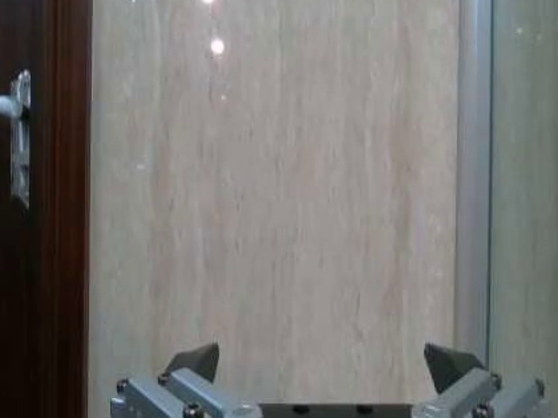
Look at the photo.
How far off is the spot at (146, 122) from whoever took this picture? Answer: 22.4 in
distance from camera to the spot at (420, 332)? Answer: 23.9 in
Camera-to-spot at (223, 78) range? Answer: 22.8 in
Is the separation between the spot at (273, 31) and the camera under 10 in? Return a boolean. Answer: False
